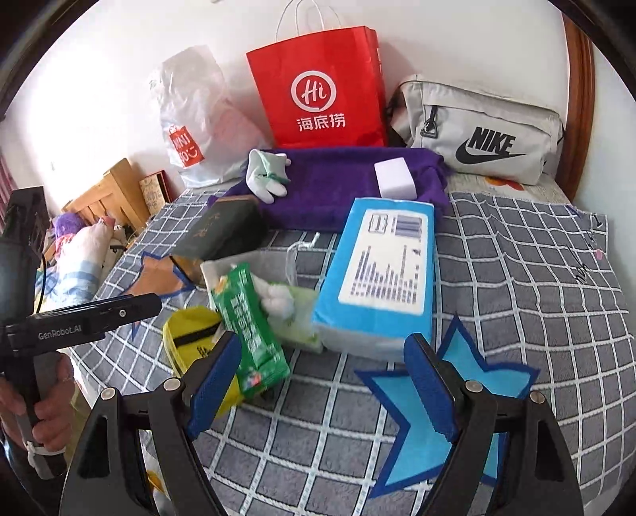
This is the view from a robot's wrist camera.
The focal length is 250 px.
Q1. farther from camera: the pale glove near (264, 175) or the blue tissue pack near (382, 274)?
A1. pale glove

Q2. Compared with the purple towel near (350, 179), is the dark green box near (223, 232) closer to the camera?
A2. Yes

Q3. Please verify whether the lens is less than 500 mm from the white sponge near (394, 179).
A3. Yes

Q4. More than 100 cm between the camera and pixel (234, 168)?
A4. No

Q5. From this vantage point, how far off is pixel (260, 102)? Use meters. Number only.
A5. 0.487

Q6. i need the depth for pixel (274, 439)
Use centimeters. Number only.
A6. 16.8

